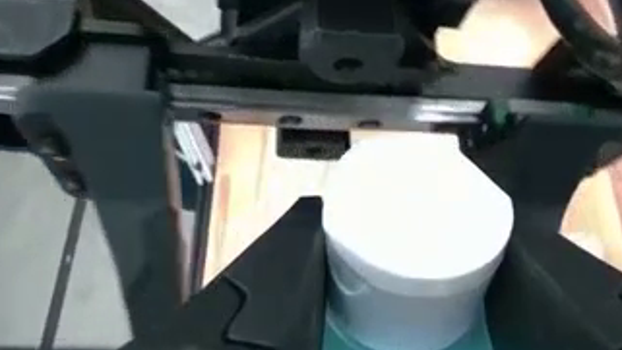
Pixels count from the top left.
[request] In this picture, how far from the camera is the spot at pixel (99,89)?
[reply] 12.8 cm
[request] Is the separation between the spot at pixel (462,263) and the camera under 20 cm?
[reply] yep
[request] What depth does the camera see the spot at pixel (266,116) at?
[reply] 15.7 cm
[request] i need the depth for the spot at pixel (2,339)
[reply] 221.5 cm
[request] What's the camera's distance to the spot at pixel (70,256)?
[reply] 221.1 cm
